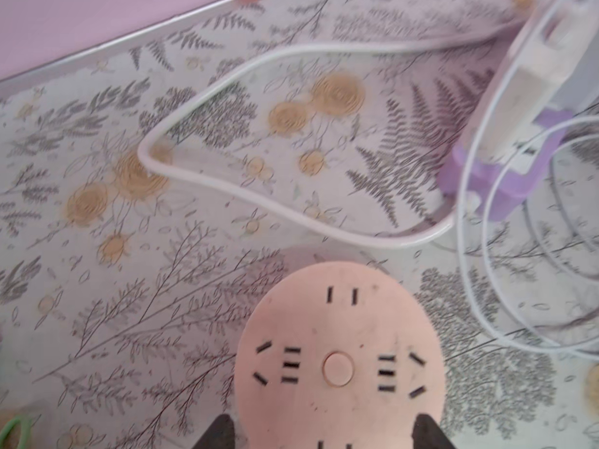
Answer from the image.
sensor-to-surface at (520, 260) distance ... 185 mm
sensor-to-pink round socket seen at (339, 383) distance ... 139 mm
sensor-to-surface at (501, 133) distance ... 155 mm
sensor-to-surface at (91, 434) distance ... 181 mm
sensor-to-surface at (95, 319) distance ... 204 mm
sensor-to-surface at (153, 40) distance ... 285 mm
